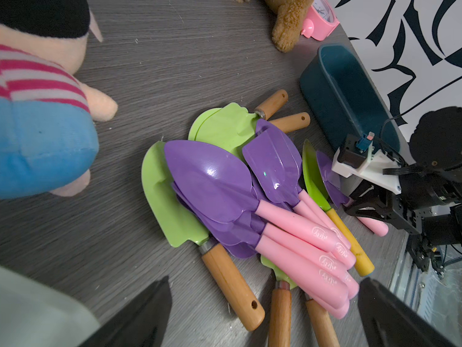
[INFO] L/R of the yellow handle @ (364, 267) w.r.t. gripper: right
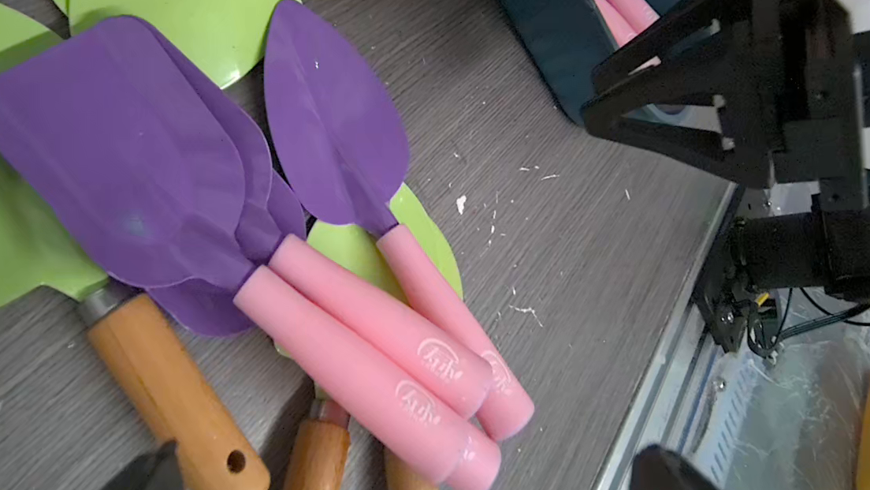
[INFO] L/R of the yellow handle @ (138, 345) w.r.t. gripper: left
